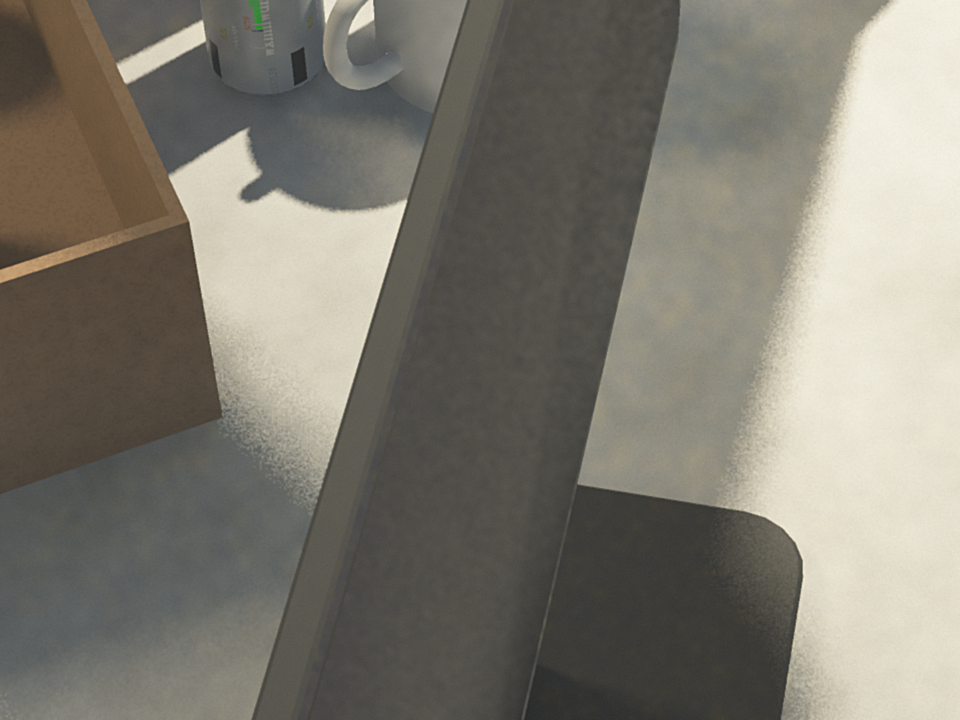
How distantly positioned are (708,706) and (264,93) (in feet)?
1.169

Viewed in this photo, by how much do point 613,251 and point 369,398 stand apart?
397mm

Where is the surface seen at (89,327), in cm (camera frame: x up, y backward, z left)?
(1.2, -94.8, 14.4)

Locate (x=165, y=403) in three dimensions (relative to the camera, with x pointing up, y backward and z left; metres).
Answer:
(-0.017, -1.000, 0.122)

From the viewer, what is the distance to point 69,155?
1104 mm

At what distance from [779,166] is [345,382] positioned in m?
0.214

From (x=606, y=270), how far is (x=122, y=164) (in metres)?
0.236

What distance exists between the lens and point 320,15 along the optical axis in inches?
43.68

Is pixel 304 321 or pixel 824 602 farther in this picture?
pixel 304 321

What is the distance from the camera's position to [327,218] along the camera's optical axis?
3.555ft

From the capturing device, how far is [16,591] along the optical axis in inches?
38.33

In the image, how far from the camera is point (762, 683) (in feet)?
3.056

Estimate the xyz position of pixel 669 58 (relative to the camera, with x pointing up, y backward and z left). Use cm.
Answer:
(11.6, -98.5, -7.3)

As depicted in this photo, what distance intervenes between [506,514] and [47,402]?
32.1 cm

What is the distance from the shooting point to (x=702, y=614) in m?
0.950

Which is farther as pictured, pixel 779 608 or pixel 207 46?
pixel 207 46

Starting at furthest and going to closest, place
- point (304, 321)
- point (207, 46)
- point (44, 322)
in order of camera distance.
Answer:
1. point (207, 46)
2. point (304, 321)
3. point (44, 322)

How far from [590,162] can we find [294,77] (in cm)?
37.0

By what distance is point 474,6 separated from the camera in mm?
558

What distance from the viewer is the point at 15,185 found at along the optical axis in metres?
1.094

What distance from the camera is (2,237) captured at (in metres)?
1.077

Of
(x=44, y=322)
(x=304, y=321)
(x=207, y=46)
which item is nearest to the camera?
(x=44, y=322)

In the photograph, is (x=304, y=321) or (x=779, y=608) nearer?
(x=779, y=608)
